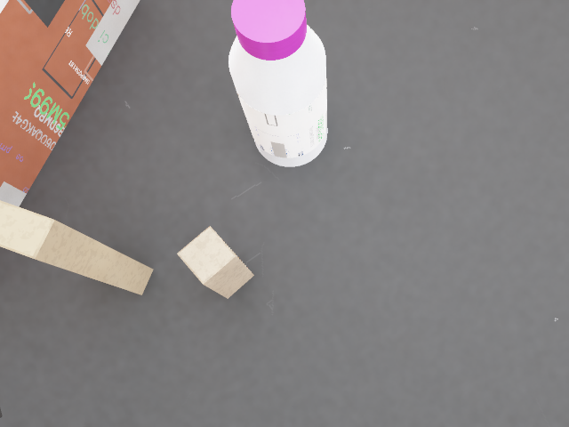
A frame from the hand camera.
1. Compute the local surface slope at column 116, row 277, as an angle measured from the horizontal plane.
90 degrees.
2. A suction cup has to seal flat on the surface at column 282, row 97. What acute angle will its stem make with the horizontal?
23 degrees.
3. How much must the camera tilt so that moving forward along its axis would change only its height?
16 degrees.
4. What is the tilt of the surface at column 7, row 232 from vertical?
90 degrees.
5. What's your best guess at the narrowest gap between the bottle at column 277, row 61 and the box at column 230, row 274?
0.06 metres.
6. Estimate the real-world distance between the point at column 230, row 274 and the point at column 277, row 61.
0.11 metres.
